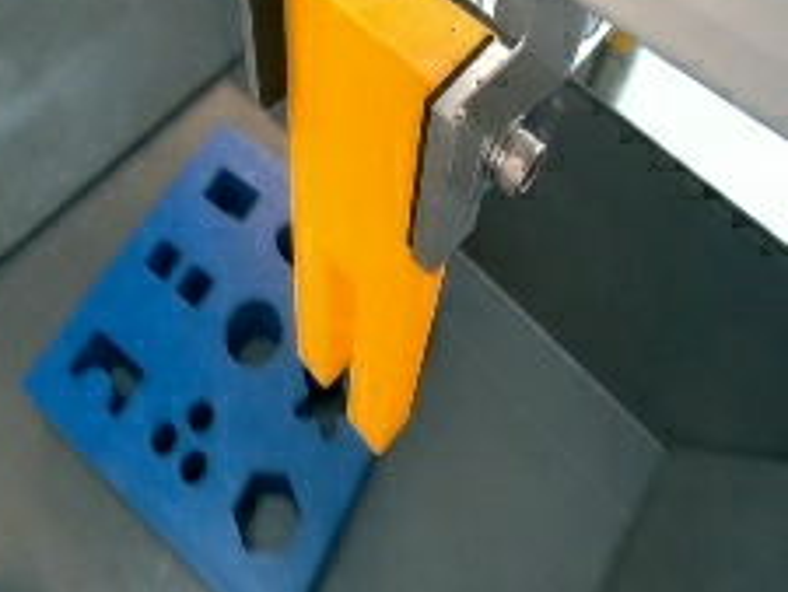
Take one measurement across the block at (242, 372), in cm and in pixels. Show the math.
True size ≈ 22.8 cm
Opposite edges: (122, 252), (360, 490)
Apparent size = √((360 - 122)² + (490 - 252)²) = 337 px
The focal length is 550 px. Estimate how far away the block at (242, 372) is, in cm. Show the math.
Distance from the camera = focal length · true size / apparent size = 550 · 22.8 / 337 = 37.2 cm
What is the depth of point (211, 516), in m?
0.350
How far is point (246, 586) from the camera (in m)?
0.334
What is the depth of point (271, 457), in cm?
36.6
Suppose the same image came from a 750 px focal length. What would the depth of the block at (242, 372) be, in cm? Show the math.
Distance from the camera = focal length · true size / apparent size = 750 · 22.8 / 337 = 50.7 cm
